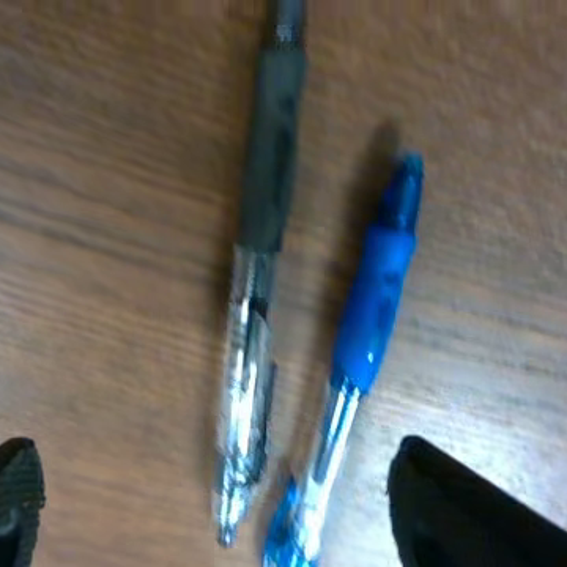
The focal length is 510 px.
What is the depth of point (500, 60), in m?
0.110
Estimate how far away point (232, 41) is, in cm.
10.7
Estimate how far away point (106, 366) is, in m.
0.131
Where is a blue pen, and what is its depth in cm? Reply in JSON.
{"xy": [389, 241], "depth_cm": 11.3}
